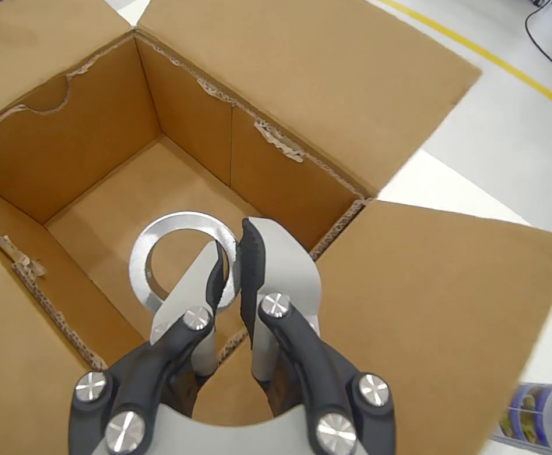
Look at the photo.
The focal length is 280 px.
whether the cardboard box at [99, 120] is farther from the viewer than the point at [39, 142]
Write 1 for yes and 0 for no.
1
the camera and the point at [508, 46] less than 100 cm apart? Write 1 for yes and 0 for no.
0
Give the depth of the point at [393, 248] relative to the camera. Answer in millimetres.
The z-distance from the camera to the point at [393, 248] is 186 mm.
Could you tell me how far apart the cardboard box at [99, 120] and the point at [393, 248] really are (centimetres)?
The direct distance between the cardboard box at [99, 120] and the point at [393, 248] works out to 34.3 cm.
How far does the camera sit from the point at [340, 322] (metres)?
Seen from the camera, the point at [340, 322] lies at a depth of 0.163 m.
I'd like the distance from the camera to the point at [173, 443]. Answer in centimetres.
The camera sees the point at [173, 443] at a depth of 5.3 cm.
